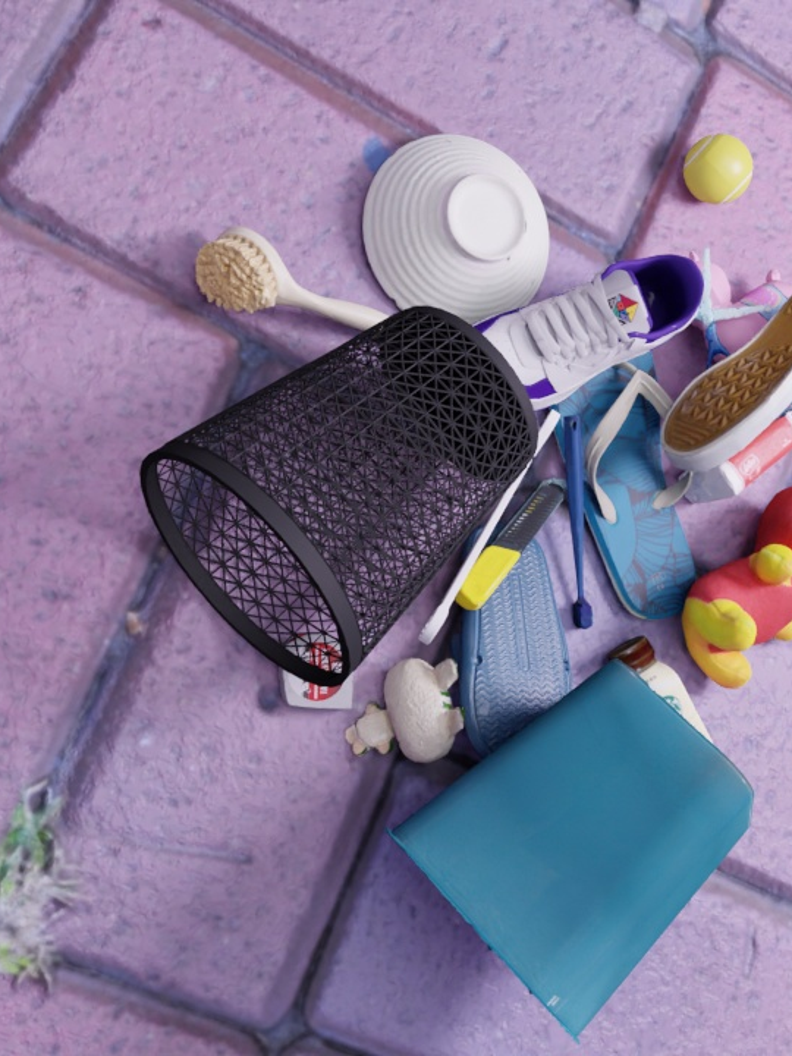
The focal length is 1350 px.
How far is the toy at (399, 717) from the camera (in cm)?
110.1
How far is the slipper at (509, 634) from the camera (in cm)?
114.2
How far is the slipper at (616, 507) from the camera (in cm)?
121.0
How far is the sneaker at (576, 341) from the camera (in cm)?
113.6
